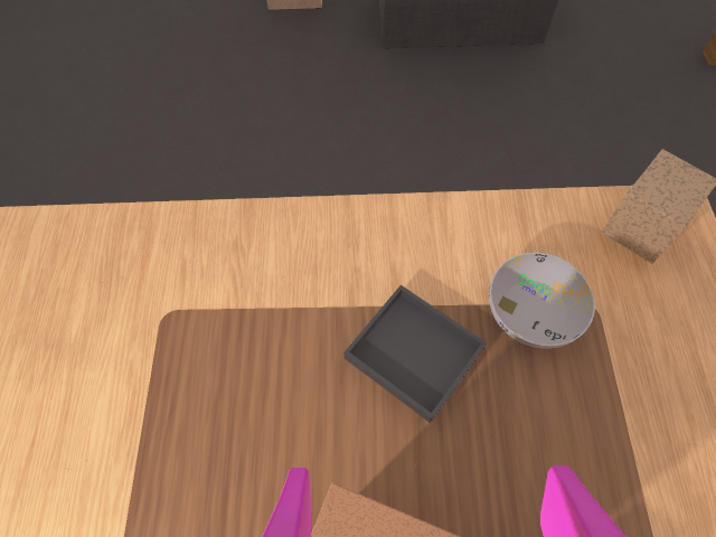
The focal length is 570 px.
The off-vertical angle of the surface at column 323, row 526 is 90 deg.
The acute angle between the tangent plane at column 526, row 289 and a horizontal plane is 0 deg.
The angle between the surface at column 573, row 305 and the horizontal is 41 deg.
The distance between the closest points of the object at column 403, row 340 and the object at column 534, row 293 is 1.9 centimeters.
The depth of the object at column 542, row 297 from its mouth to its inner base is 2.6 centimeters.
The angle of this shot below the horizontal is 61 deg.
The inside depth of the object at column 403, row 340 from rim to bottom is 1.2 centimeters.
